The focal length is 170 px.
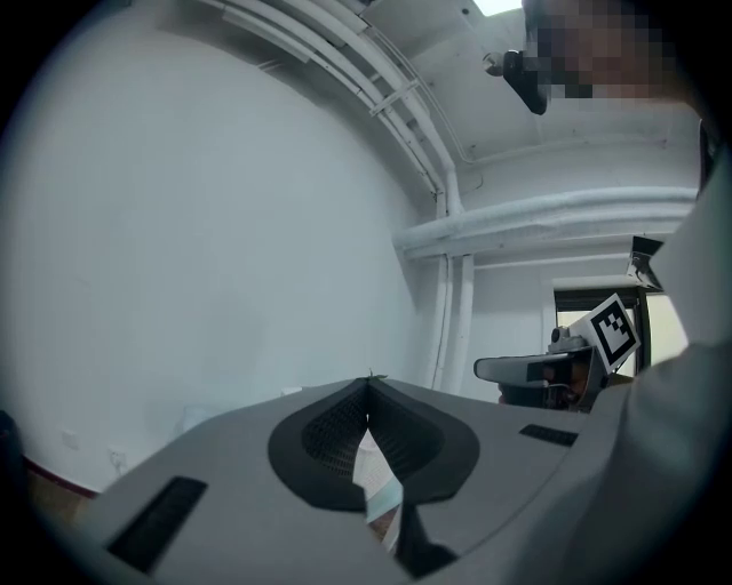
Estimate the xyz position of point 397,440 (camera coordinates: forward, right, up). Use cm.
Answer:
(6.7, 1.5, -7.1)

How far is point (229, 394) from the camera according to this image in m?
0.56

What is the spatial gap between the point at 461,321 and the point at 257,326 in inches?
48.84

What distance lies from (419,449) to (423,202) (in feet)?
7.32

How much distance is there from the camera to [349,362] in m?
1.04

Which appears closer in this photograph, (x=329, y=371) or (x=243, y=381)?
(x=243, y=381)

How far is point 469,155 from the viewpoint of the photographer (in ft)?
4.79

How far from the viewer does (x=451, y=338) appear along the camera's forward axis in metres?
1.21

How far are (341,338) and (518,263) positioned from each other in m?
1.50

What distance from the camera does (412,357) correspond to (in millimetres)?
1522

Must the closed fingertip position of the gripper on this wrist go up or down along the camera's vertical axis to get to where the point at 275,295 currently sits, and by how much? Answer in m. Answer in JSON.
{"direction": "up", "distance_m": 0.045}

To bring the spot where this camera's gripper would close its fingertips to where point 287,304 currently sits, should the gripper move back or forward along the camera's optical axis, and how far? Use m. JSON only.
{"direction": "forward", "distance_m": 0.679}

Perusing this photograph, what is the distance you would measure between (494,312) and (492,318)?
0.05 meters

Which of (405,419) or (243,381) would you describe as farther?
(243,381)

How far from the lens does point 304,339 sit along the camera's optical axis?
83.9 cm

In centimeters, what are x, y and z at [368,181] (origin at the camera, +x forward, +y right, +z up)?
(124.3, 2.4, 90.5)

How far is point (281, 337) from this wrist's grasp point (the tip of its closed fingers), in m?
0.78

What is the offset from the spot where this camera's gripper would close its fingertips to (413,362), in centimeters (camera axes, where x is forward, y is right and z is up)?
(140.7, 43.5, -59.4)

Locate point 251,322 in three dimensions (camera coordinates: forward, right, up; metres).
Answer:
(0.663, -0.496, -0.127)

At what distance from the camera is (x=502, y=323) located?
1111mm

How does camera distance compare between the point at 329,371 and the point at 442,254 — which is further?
the point at 442,254

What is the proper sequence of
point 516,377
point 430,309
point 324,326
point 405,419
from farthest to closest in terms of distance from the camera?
point 430,309, point 324,326, point 516,377, point 405,419

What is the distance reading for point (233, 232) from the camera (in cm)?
61.4

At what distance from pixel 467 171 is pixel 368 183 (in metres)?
1.23

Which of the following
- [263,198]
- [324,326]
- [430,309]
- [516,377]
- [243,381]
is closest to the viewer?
[516,377]

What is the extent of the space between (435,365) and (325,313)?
2.828 feet

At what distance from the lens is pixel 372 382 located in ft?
0.35
